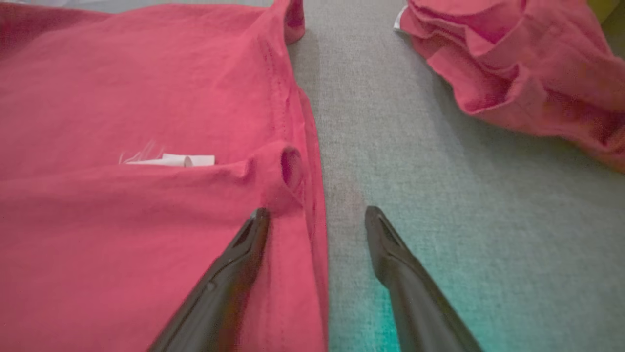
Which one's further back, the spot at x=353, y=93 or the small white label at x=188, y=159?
the spot at x=353, y=93
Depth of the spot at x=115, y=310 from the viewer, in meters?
0.081 m
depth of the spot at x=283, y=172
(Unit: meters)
0.108 m
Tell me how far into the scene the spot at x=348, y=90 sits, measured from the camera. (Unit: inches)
5.8 in
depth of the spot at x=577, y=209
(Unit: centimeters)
11.2 cm
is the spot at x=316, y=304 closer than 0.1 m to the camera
yep
